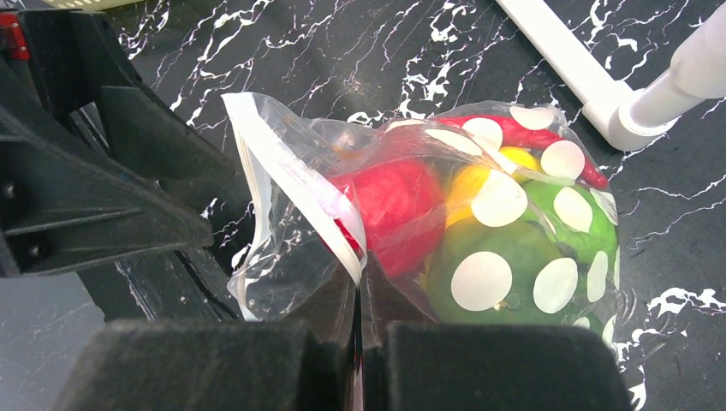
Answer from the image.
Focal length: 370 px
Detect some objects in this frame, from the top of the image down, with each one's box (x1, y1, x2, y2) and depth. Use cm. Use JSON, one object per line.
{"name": "white plastic stand", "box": [497, 0, 726, 151], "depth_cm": 24.5}
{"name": "yellow toy vegetable", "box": [446, 147, 541, 228], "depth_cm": 17.1}

